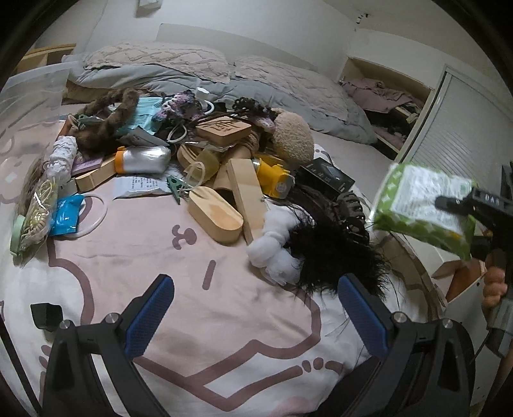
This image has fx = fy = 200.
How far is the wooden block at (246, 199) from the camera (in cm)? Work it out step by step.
True span ≈ 3.8 cm
Edge pixels: (235, 202), (263, 195)
Span in the image = √((263 − 235)² + (202 − 195)²) = 29 px
Distance from the camera = focal length × true span / span in the image = 200 × 3.8 / 29 = 26.2 cm
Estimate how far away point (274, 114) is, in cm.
33.5
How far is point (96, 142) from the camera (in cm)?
21.3
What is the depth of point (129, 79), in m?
0.49
